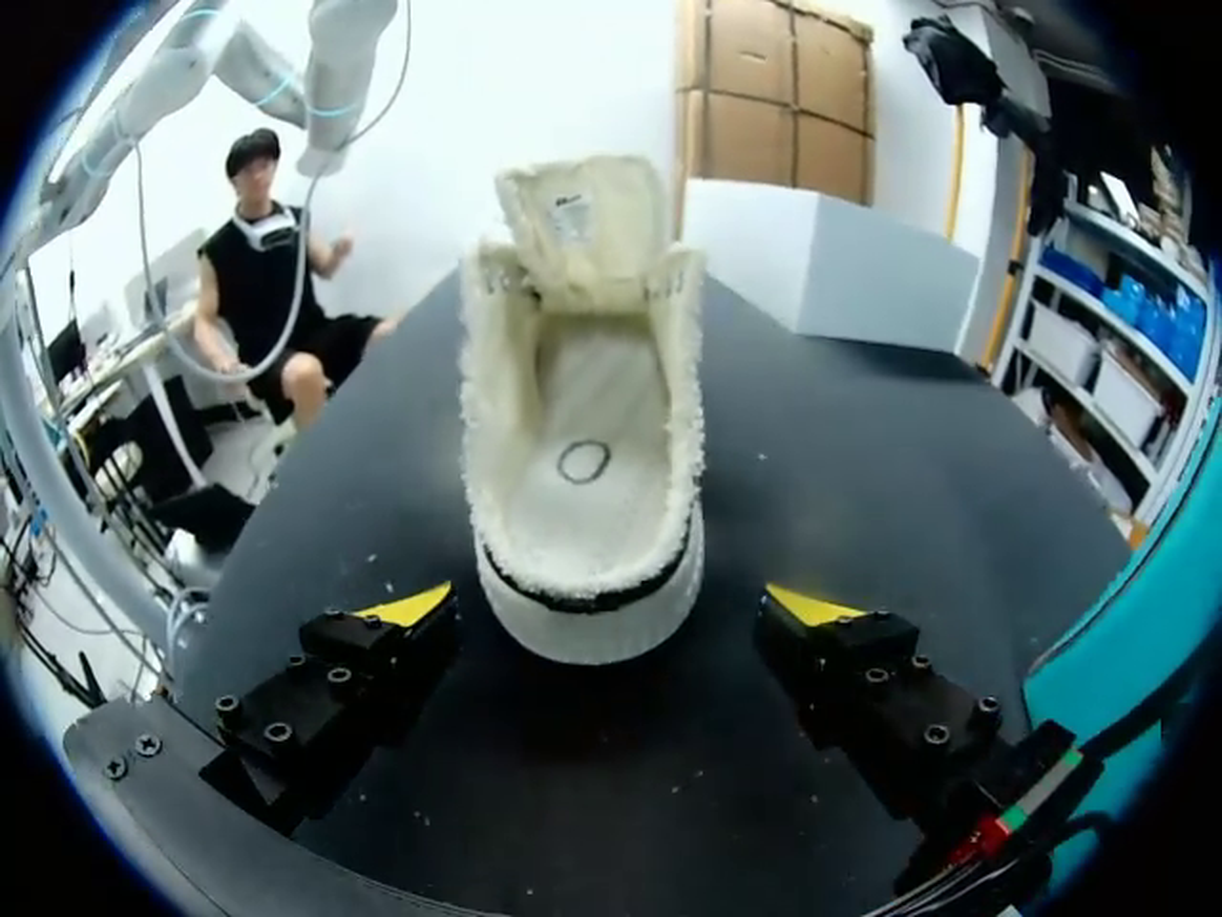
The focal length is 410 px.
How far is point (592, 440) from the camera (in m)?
0.193
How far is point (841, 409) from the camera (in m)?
0.243
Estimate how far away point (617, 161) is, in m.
0.163
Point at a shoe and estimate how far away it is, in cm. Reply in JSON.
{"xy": [583, 440], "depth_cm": 19.3}
